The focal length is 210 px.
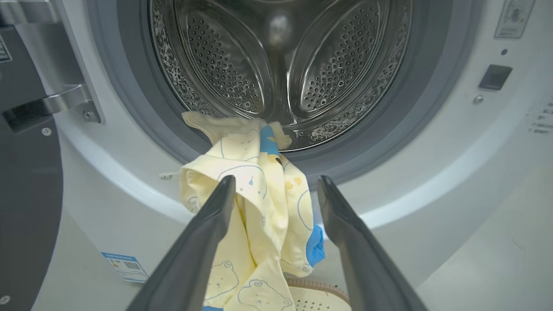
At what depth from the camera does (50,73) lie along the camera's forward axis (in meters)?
0.18

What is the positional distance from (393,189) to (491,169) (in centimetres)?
10.1

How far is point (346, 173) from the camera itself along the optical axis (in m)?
0.25

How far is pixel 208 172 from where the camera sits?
0.691 ft

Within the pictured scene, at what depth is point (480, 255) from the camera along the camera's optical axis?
0.54m

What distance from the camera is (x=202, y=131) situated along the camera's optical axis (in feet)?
0.92

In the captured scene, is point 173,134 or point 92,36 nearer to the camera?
point 92,36

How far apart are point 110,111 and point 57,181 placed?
0.272 feet

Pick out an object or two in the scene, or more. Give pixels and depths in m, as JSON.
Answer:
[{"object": "washing machine", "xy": [432, 172], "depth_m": 0.244}, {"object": "metal hinge", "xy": [65, 101], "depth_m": 0.190}]

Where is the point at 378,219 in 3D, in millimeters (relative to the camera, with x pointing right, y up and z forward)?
(138, -92, 278)

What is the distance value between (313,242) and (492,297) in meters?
0.54

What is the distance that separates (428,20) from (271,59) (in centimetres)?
36.4

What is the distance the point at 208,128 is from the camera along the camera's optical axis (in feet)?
0.95

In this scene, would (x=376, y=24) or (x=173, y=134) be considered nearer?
(x=173, y=134)

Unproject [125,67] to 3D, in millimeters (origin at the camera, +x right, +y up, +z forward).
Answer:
(-139, 77, 194)

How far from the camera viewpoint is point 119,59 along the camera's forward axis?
0.622 ft

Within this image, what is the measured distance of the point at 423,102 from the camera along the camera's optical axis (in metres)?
0.20

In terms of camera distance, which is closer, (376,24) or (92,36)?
(92,36)
